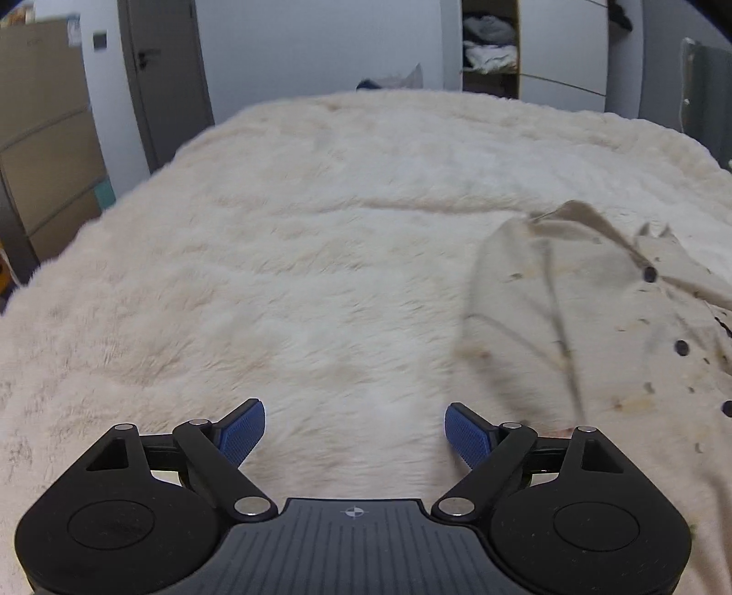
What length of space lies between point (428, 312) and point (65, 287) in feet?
1.21

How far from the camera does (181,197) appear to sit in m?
0.40

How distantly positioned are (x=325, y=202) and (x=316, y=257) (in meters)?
0.11

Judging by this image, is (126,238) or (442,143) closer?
(126,238)

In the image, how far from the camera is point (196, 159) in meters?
0.55

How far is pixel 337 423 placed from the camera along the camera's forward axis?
17.2cm

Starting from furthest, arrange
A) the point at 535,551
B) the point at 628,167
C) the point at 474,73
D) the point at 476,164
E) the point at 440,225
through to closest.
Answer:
the point at 474,73 > the point at 628,167 > the point at 476,164 > the point at 440,225 > the point at 535,551

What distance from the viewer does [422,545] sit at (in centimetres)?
5.0

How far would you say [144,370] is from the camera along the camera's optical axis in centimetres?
19.7

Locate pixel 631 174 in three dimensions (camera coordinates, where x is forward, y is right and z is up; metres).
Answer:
(0.553, 0.655, 0.365)

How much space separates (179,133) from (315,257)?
6.873 feet

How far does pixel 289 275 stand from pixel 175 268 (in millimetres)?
109

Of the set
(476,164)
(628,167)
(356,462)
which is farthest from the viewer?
(628,167)

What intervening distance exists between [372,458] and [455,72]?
6.775ft

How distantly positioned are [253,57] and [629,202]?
2.33 m

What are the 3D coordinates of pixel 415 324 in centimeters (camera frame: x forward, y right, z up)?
(22.4, 4.0, 0.3)

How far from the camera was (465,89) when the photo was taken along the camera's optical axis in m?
1.50

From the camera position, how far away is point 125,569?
3.7cm

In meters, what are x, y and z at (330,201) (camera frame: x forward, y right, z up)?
(0.357, -0.026, 0.138)

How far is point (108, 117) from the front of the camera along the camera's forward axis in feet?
3.63

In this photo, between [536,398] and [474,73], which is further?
[474,73]

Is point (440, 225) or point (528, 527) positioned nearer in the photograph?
point (528, 527)

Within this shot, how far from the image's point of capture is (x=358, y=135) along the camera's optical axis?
0.58 m
